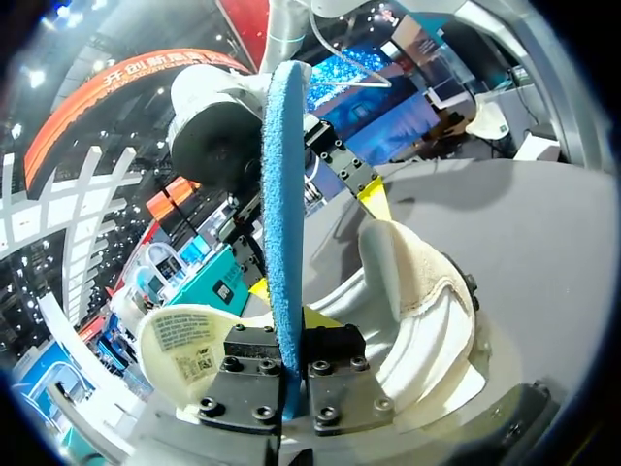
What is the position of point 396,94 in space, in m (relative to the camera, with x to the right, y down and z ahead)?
(1.143, -1.700, 1.929)

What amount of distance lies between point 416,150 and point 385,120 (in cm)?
129.8

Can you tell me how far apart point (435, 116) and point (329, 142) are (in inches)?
115.69

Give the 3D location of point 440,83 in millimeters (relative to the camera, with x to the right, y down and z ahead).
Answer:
(2928, -3188, 2790)

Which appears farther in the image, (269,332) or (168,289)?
(168,289)

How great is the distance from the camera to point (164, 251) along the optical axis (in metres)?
4.789

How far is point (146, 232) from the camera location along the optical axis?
17.710 ft

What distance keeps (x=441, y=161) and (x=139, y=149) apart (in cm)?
642.6

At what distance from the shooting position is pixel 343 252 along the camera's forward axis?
384 mm

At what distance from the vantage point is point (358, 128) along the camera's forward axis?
219.1cm

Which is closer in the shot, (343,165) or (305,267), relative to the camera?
(343,165)

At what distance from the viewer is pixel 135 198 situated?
200.55 inches

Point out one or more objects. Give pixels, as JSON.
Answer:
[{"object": "shoe", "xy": [422, 292]}, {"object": "insole", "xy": [283, 194]}]

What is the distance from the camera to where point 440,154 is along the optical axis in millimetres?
2382

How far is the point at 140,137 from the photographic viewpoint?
3670 mm

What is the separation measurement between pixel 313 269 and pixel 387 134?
2445mm

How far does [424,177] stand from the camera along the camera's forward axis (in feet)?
1.259

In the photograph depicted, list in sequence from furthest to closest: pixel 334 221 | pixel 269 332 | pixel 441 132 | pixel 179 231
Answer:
1. pixel 179 231
2. pixel 441 132
3. pixel 334 221
4. pixel 269 332
